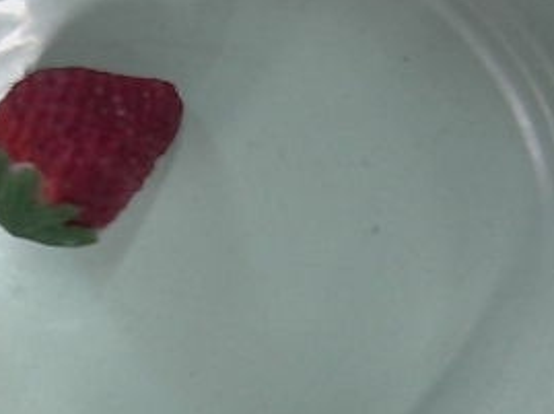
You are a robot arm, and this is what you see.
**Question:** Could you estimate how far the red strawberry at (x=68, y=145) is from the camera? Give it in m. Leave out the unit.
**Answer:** 0.162

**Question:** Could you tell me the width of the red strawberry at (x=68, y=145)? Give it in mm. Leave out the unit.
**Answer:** 35

